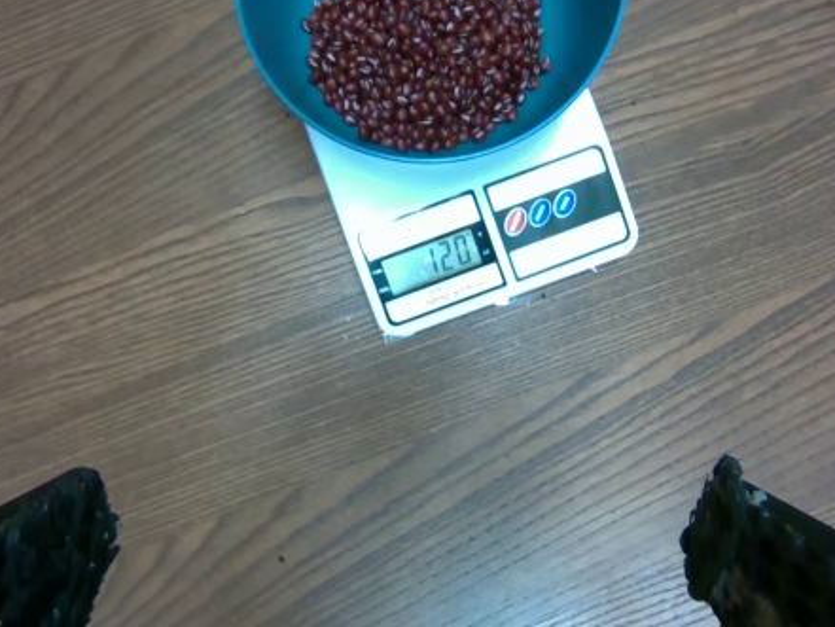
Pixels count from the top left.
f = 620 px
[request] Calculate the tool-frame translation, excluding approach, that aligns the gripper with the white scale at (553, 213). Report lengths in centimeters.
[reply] 7.7 centimeters right, then 3.9 centimeters down.
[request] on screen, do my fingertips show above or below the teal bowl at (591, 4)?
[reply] Below.
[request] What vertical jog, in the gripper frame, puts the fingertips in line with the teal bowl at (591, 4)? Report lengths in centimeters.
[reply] 6.5 centimeters up.
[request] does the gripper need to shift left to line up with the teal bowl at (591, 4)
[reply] No.
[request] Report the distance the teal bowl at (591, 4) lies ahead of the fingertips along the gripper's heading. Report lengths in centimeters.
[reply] 24.4 centimeters.
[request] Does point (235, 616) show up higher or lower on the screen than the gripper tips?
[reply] Lower.
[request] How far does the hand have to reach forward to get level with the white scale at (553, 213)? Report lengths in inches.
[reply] 9.9 inches.
